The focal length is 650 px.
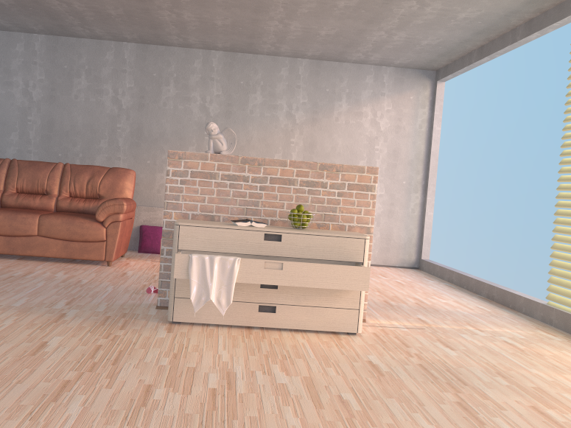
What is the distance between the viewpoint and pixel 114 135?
308 inches

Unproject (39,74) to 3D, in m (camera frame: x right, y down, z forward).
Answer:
(-2.92, -1.66, 7.70)

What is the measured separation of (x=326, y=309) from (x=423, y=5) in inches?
114

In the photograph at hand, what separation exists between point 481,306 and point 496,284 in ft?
1.93

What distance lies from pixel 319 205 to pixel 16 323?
2.01 m

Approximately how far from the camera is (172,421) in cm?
231

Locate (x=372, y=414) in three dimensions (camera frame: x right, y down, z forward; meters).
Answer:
(0.34, 0.79, 2.57)

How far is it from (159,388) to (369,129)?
593cm

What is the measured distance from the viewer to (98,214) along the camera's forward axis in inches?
241

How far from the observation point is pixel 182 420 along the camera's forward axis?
2327 mm

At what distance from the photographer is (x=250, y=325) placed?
3923 millimetres

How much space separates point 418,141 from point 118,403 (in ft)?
20.9

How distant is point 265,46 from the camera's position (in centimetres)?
743

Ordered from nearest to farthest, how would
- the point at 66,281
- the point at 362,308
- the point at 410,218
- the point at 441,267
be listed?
1. the point at 362,308
2. the point at 66,281
3. the point at 441,267
4. the point at 410,218

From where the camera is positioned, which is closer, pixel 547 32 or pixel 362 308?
pixel 362 308

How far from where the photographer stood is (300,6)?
577 centimetres

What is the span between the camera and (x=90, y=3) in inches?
242

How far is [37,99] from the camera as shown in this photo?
25.3ft

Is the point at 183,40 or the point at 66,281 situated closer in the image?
the point at 66,281

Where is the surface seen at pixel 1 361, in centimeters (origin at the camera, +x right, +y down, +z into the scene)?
(-126, 65, 285)

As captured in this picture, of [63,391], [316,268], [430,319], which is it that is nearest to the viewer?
[63,391]

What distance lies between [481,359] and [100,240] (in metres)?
3.81
